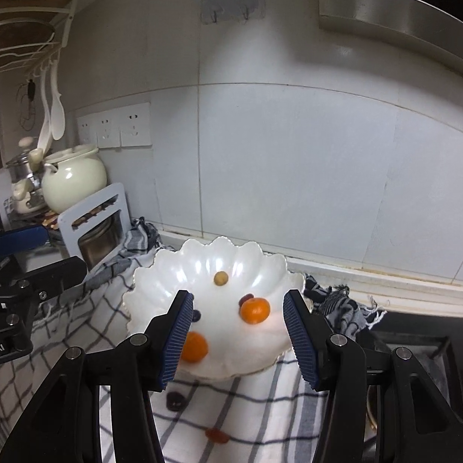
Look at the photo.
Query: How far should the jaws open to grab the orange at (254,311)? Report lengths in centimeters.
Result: 4.8 cm
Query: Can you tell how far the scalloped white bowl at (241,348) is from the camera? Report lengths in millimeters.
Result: 316 mm
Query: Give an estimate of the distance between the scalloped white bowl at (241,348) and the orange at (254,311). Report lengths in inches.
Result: 2.4 in
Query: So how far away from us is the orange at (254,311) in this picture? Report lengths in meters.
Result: 0.339 m
